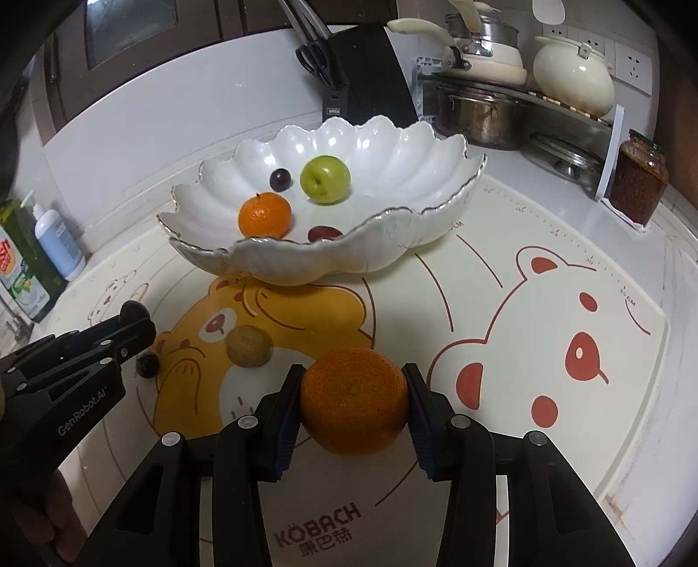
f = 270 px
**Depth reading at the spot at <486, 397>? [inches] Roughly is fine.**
5 inches

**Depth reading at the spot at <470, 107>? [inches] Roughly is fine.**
14 inches

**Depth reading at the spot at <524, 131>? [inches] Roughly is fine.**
15 inches

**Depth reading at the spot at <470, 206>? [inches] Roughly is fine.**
10 inches

